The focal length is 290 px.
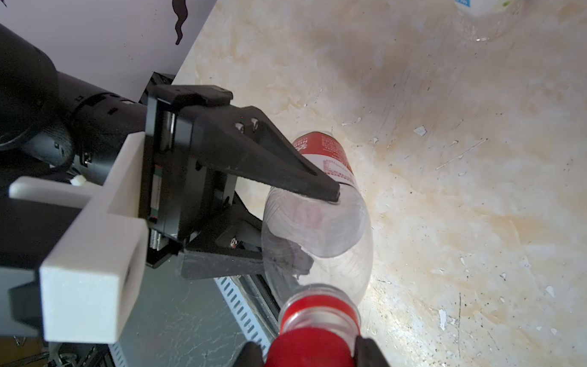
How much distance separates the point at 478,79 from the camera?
31.0 cm

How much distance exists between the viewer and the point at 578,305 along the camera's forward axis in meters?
0.25

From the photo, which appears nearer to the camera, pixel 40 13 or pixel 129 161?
pixel 129 161

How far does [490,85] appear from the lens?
30.4 cm

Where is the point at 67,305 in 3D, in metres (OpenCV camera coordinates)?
(-0.067, 0.034, 0.088)

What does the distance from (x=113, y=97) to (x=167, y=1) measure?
49.5cm

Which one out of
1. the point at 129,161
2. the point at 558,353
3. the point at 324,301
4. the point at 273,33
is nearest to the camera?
the point at 324,301

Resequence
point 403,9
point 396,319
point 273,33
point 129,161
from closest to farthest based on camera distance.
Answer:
point 129,161 < point 396,319 < point 403,9 < point 273,33

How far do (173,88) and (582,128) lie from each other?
1.159ft

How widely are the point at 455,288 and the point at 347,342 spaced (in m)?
0.28

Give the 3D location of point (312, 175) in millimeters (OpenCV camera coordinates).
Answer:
(11, -4, 162)

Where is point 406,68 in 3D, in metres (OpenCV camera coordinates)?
(0.142, -0.132, 0.354)

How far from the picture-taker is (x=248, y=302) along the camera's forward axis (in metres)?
0.46

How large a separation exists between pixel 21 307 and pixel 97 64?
621 millimetres

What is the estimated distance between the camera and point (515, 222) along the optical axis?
28.3 centimetres

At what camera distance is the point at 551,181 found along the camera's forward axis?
0.884ft

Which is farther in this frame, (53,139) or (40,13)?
(40,13)

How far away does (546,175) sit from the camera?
0.27 meters

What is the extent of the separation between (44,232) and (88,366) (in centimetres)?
82.4

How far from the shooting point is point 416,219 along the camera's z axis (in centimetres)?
33.5

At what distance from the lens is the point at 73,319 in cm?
9.0

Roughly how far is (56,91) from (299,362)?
175 mm

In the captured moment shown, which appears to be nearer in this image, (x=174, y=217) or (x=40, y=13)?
(x=174, y=217)
